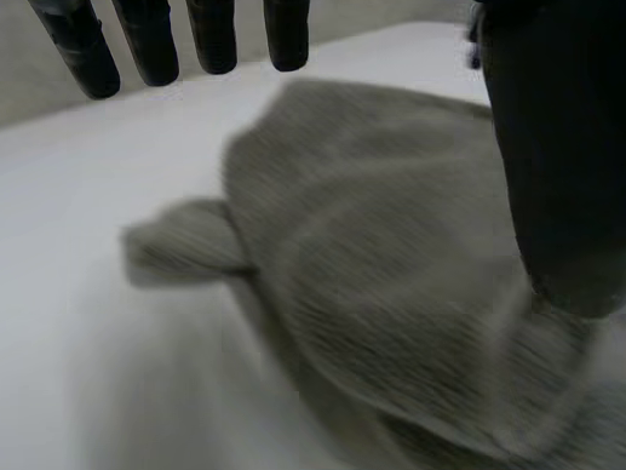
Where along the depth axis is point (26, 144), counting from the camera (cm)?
56.4 cm
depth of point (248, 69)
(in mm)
783 mm
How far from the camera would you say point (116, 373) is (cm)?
24.2 cm
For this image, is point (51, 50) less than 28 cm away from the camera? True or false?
false
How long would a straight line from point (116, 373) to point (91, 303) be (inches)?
2.5 in
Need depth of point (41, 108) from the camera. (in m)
0.666 m
